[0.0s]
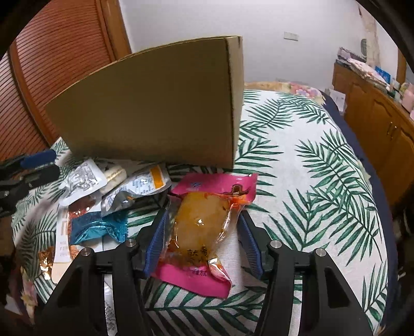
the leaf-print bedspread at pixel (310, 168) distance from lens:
14.8 centimeters.
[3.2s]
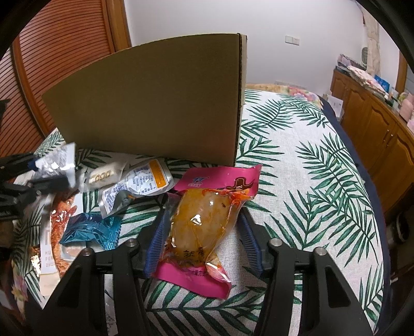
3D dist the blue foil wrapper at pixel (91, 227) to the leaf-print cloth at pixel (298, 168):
21.2 centimeters.
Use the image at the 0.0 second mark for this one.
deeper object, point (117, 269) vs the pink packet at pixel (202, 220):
The pink packet at pixel (202, 220).
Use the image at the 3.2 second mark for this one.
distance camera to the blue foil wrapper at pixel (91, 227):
10.4 centimeters.
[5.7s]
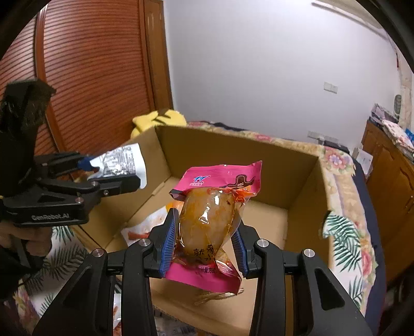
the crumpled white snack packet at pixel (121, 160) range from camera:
15.1 centimeters.
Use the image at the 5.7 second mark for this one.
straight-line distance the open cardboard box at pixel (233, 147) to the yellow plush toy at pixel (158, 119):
84.5 centimeters.
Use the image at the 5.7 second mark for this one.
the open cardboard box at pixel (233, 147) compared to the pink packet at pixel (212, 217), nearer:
The pink packet.
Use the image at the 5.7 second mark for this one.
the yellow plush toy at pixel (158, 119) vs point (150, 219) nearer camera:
Point (150, 219).
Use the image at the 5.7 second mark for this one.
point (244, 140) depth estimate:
23.6 centimeters.
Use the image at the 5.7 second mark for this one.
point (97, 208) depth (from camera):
20.7 centimeters.
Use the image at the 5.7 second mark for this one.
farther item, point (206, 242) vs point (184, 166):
Point (184, 166).
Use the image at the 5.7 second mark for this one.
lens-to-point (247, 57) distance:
132.5 centimeters.
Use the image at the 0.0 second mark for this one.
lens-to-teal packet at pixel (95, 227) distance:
11.3 centimeters.
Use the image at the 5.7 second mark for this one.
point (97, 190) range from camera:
11.3 centimeters.
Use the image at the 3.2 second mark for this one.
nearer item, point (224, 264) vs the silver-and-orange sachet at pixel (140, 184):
Point (224, 264).
